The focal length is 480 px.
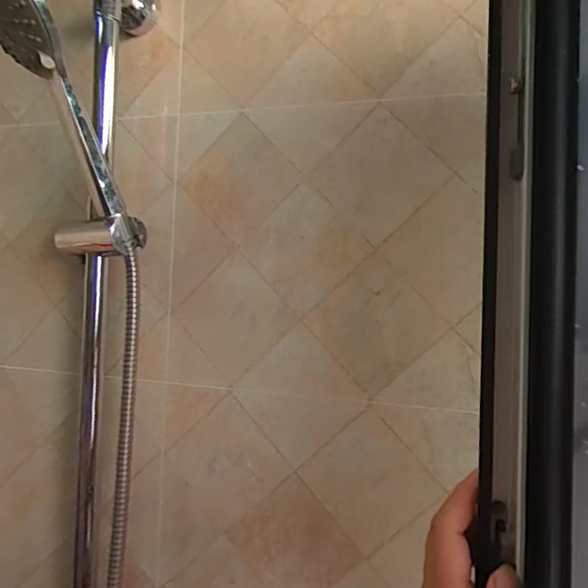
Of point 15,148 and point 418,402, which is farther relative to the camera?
point 15,148

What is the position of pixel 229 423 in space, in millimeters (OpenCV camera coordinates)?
(-68, 136, 509)

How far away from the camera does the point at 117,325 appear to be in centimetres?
51.8

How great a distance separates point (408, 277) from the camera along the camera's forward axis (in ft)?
1.503

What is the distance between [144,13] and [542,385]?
544mm

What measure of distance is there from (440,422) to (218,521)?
255 mm

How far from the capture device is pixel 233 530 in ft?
1.667

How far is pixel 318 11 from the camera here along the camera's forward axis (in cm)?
48.2

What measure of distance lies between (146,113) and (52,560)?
0.525 m

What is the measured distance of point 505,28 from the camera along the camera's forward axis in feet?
0.956

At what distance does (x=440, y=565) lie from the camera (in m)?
0.288

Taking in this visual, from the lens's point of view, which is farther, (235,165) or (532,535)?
(235,165)

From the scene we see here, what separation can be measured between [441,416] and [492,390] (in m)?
0.168

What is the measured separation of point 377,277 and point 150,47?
36.4cm

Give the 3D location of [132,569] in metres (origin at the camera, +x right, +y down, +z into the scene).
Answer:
(-0.176, 0.300, 0.535)

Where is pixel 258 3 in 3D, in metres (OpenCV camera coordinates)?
(-0.039, -0.311, 0.498)

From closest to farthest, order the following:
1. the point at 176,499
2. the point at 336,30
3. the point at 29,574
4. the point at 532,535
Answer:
the point at 532,535
the point at 336,30
the point at 176,499
the point at 29,574

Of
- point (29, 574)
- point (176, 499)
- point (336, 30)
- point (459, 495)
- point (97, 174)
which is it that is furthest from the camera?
point (29, 574)

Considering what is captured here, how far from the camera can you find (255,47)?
0.500 metres

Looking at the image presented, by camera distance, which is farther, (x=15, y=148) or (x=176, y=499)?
(x=15, y=148)

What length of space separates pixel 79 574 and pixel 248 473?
19.4 cm

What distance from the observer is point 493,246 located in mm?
294

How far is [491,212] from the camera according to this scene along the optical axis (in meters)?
0.295
